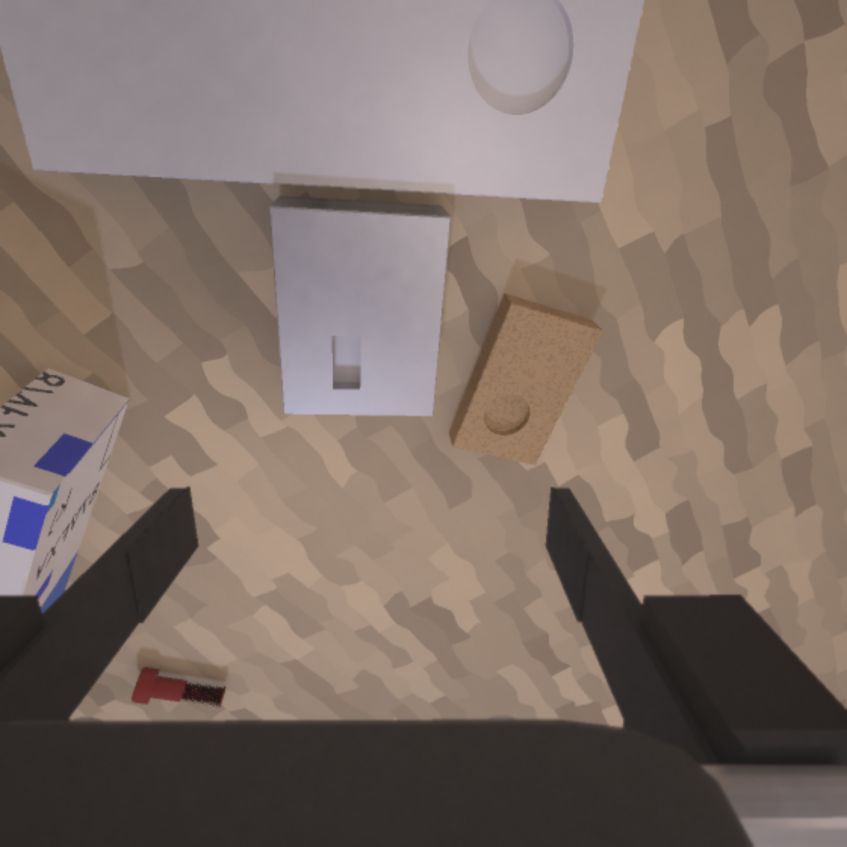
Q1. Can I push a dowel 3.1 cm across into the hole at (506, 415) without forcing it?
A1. no

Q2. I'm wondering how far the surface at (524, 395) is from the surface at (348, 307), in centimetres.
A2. 8.6 cm

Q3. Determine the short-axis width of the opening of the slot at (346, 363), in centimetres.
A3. 1.0 cm

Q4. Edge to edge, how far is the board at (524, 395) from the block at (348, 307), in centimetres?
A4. 1.7 cm

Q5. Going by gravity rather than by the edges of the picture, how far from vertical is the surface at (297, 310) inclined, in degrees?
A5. 90 degrees

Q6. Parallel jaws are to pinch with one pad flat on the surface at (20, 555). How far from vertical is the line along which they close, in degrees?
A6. 0 degrees

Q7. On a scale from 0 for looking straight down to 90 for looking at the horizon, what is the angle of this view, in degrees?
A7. 31 degrees

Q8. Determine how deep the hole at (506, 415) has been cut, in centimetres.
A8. 0.4 cm

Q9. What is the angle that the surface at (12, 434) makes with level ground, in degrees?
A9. 90 degrees

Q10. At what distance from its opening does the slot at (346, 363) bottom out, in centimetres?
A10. 0.7 cm

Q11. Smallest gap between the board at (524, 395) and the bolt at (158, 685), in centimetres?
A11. 21.1 cm

